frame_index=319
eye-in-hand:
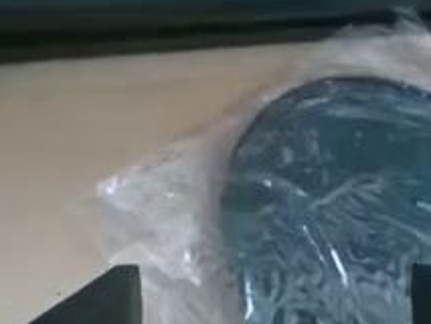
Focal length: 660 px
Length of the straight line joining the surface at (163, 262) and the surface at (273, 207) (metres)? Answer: The distance of the surface at (163, 262) from the surface at (273, 207) is about 0.03 meters.
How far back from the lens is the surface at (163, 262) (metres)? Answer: The range from the camera to the surface at (163, 262) is 0.13 meters.
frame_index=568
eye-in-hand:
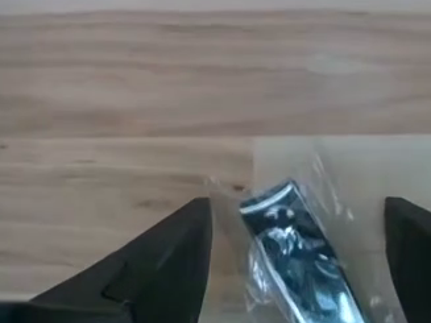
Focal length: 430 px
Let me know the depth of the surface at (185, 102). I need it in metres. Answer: The z-distance from the camera to the surface at (185, 102) is 0.12 meters.
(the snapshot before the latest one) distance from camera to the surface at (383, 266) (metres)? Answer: The distance between the camera and the surface at (383, 266) comes out to 0.14 meters.
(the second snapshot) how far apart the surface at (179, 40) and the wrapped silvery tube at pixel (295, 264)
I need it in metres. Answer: The vector from the surface at (179, 40) to the wrapped silvery tube at pixel (295, 264) has a length of 0.07 meters.
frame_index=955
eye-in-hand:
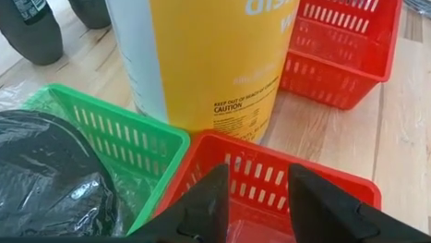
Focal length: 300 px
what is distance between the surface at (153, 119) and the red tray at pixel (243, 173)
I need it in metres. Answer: The actual distance between the surface at (153, 119) and the red tray at pixel (243, 173) is close to 0.07 meters.
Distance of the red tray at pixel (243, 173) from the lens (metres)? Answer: The red tray at pixel (243, 173) sits 0.20 meters from the camera.
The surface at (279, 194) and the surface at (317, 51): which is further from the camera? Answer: Between the surface at (279, 194) and the surface at (317, 51), the more distant from the lens is the surface at (317, 51).
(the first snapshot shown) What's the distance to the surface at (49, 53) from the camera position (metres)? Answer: The z-distance from the camera to the surface at (49, 53) is 0.14 meters.
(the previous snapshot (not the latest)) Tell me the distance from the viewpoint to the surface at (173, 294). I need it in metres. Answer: The distance between the lens and the surface at (173, 294) is 0.08 meters.
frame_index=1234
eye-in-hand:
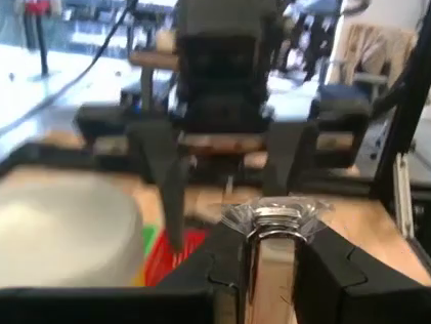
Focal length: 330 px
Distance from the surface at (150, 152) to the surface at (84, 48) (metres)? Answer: Between the surface at (84, 48) and the surface at (150, 152), the distance is 4.74 meters.
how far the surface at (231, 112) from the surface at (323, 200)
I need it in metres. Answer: Measured in 3D, the distance from the surface at (231, 112) to the surface at (323, 200) is 0.49 meters.
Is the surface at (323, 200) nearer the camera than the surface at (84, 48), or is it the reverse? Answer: Of the surface at (323, 200) and the surface at (84, 48), the shallower in depth is the surface at (323, 200).
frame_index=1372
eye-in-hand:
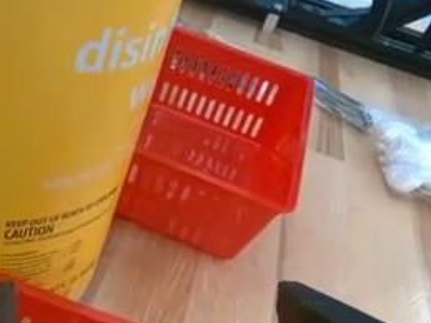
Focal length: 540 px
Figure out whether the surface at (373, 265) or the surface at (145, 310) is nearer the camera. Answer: The surface at (145, 310) and the surface at (373, 265) differ in depth, and the closer of them is the surface at (145, 310).
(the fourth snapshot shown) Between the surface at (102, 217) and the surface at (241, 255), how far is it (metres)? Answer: The straight-line distance between the surface at (241, 255) and the surface at (102, 217) is 0.15 meters.
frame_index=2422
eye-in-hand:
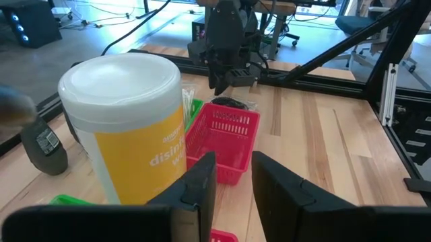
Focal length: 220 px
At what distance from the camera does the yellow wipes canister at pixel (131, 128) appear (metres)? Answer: The estimated depth of the yellow wipes canister at pixel (131, 128) from the camera is 0.18 meters.
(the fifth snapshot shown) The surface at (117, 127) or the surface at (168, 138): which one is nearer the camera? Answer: Of the surface at (117, 127) and the surface at (168, 138), the camera is closer to the surface at (117, 127).
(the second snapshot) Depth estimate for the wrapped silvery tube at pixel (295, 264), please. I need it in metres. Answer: In camera coordinates, the wrapped silvery tube at pixel (295, 264) has a depth of 0.11 meters.
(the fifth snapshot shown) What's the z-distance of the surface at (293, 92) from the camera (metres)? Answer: The estimated depth of the surface at (293, 92) from the camera is 0.38 meters.
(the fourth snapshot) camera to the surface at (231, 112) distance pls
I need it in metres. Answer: Measured from the camera, the surface at (231, 112) is 0.22 meters away.
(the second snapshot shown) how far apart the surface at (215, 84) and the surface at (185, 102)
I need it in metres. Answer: The Euclidean distance from the surface at (215, 84) to the surface at (185, 102) measures 0.01 meters.
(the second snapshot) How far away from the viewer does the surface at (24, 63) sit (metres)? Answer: The camera is separated from the surface at (24, 63) by 0.13 meters.
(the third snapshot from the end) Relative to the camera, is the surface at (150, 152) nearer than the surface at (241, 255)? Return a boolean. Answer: false
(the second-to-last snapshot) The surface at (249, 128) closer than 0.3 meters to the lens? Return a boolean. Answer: false
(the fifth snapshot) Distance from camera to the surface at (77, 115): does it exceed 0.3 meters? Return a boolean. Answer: false
